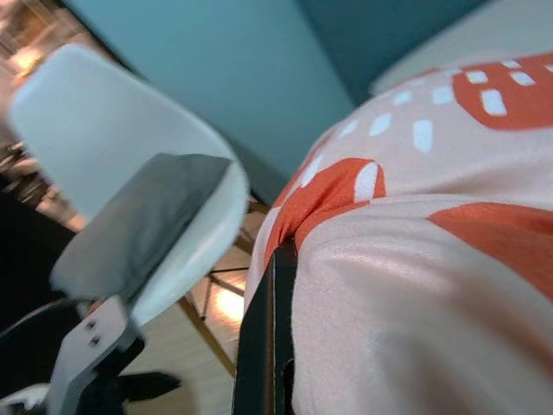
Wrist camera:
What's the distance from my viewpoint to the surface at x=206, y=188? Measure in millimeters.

717 mm

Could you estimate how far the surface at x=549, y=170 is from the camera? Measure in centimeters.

9.9 cm

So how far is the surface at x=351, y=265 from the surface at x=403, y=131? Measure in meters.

0.073 m

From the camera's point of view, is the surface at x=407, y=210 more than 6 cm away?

Yes

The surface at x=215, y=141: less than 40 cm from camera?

No

